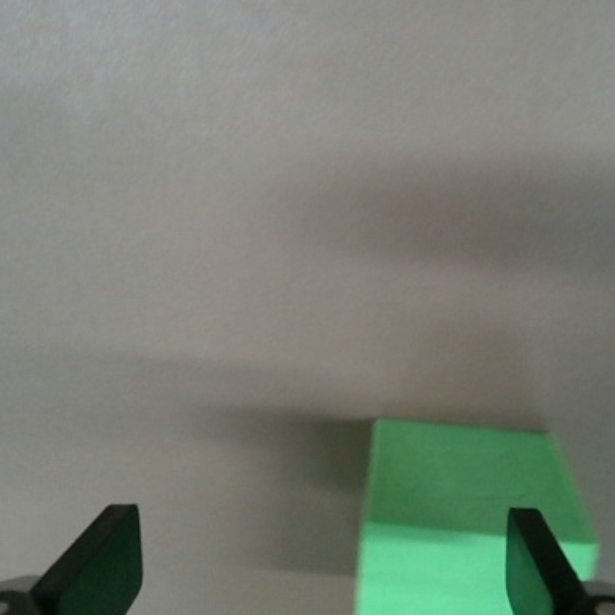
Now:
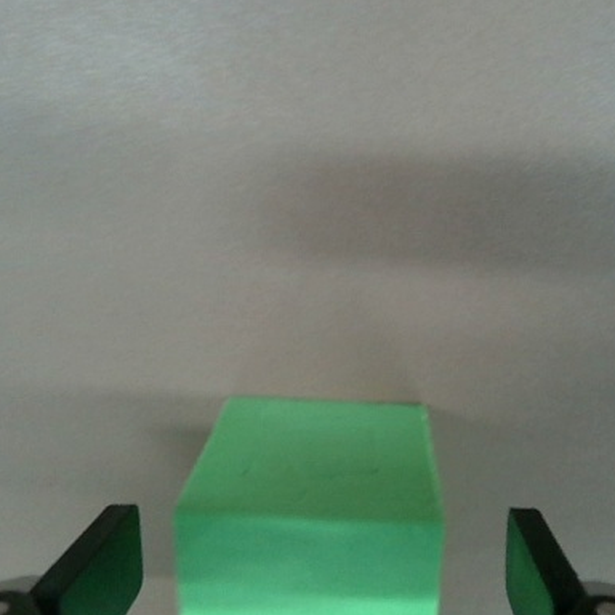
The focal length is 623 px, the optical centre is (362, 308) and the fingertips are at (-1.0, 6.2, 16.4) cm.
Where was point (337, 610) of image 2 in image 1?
[492, 613]
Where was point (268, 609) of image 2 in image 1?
[433, 609]
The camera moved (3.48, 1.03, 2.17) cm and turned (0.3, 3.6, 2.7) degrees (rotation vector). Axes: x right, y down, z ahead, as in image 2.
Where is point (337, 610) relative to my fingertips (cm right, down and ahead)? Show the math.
In image 1: (492, 613)
Lens distortion: small
Corrected for the turn = (492, 613) rotated by (-0.3, -3.6, -2.7) degrees = (466, 608)
Parallax in x = 466 − 337 = 129 px
Pixels from centre = 466 − 362 = 104 px
Depth = (focal length × move right − pixels from centre × move ahead) / parallax = (623 × 3.48 − 104 × 2.17) / 129 = (2168.04 − 225.68) / 129 = 1942.36 / 129 = 15.1 cm
Right of the camera = (x − centre x) × depth / focal length = (337 − 362) × 15.1 / 623 = -0.6 cm
Down from the camera = (y − centre y) × depth / focal length = (610 − 308) × 15.1 / 623 = 7.3 cm
Offset = (right, down, depth) − fingertips = (-0.6, 7.3, 15.1) − (-1.0, 6.2, 16.4) = (0.4, 1.1, -1.3) cm
Between the fingers? maybe
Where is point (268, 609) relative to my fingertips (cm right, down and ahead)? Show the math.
In image 1: (433, 609)
Lens distortion: small
Corrected for the turn = (433, 609) rotated by (-0.3, -3.6, -2.7) degrees = (408, 608)
Parallax in x = 408 − 268 = 140 px
Pixels from centre = 408 − 362 = 46 px
Depth = (focal length × move right − pixels from centre × move ahead) / parallax = (623 × 3.48 − 46 × 2.17) / 140 = (2168.04 − 99.82) / 140 = 2068.22 / 140 = 14.8 cm
Right of the camera = (x − centre x) × depth / focal length = (268 − 362) × 14.8 / 623 = -2.2 cm
Down from the camera = (y − centre y) × depth / focal length = (609 − 308) × 14.8 / 623 = 7.2 cm
Offset = (right, down, depth) − fingertips = (-2.2, 7.2, 14.8) − (-1.0, 6.2, 16.4) = (-1.2, 1.0, -1.6) cm
Between the fingers? yes
